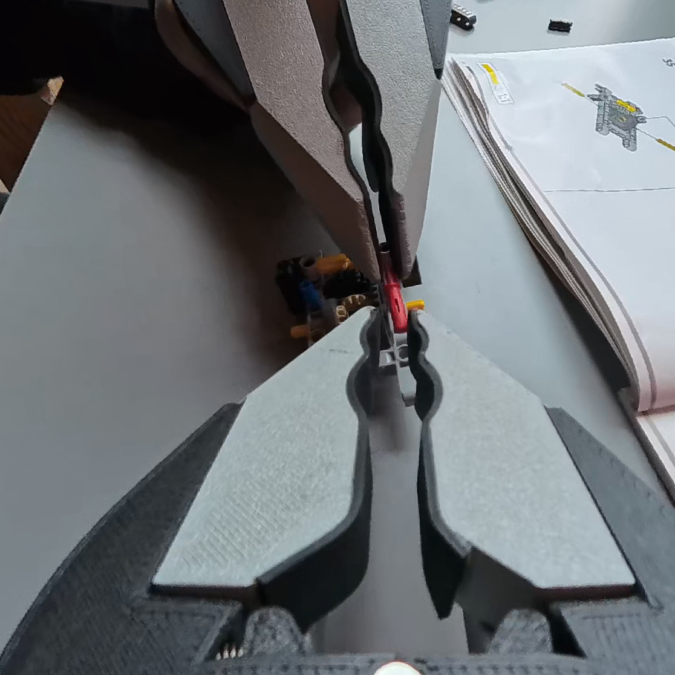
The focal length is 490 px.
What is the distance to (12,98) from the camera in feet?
3.142

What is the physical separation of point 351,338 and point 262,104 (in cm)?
8.2

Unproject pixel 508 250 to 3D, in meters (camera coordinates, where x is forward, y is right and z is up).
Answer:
(0.230, 0.084, 0.041)

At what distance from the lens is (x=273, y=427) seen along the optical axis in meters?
0.092

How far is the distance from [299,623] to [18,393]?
0.172 metres

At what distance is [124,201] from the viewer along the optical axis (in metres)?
0.257

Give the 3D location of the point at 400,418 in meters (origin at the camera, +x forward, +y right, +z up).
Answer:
(0.184, 0.025, -0.032)

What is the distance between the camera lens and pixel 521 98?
0.289 m

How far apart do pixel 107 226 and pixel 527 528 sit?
0.238 meters

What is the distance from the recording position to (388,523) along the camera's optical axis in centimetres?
16.2

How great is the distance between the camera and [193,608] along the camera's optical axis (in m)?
0.062

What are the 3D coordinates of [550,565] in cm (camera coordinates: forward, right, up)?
(6.2, 2.9, -3.1)

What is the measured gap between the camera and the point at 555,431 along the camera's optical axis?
0.085 m

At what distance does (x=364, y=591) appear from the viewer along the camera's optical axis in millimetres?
151

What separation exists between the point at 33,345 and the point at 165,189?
0.324 feet

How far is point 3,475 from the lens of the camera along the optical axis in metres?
0.181
